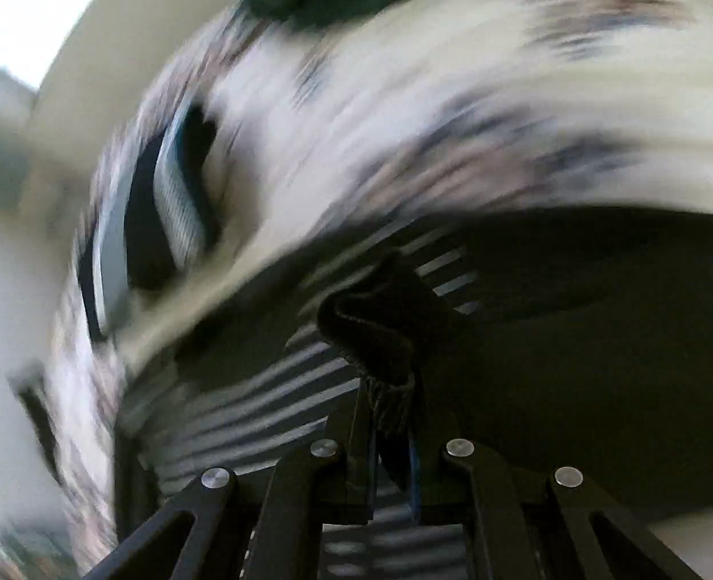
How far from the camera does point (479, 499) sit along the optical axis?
0.176ft

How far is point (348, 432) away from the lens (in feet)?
0.271

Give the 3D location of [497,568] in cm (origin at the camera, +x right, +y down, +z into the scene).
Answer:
(2.0, 4.3, 3.8)

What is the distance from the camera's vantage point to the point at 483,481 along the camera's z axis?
0.059 metres

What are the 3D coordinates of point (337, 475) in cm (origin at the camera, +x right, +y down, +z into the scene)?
(-0.5, 4.0, 6.9)

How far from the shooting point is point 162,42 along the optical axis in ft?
2.415

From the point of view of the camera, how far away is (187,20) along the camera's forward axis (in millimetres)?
699

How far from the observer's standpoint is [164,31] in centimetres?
70.6

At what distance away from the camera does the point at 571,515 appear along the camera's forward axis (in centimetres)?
4.6

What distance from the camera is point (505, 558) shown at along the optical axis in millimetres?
39
